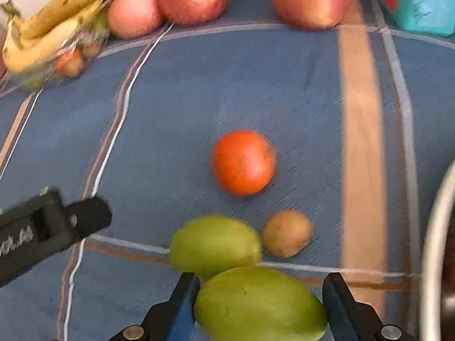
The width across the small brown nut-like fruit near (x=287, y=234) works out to twenty-seven millimetres.
